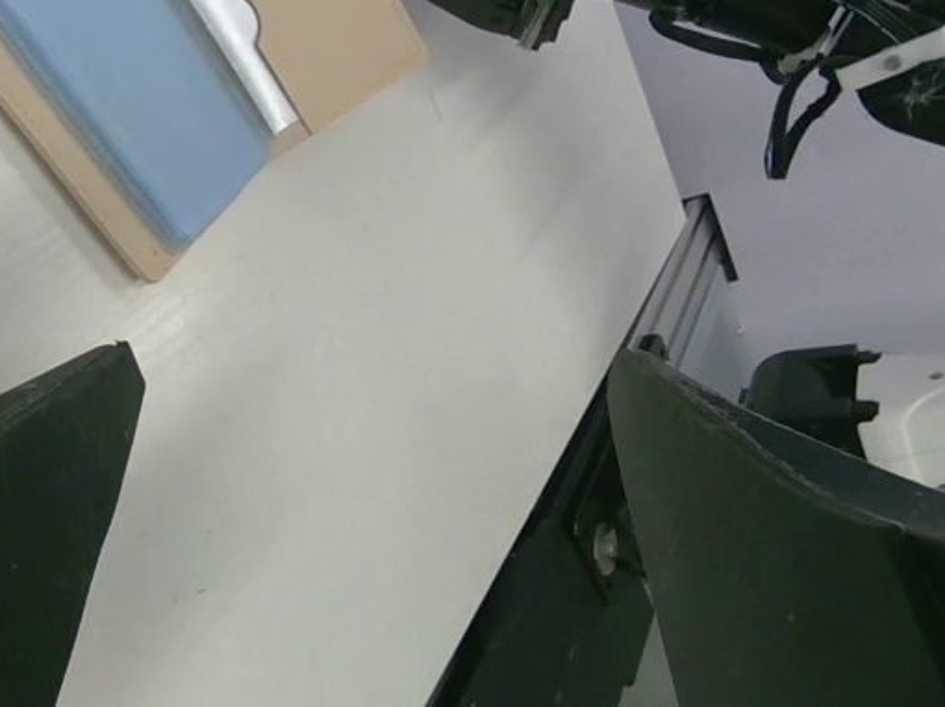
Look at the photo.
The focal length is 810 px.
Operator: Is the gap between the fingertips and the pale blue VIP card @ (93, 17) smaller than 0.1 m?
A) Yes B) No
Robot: B) No
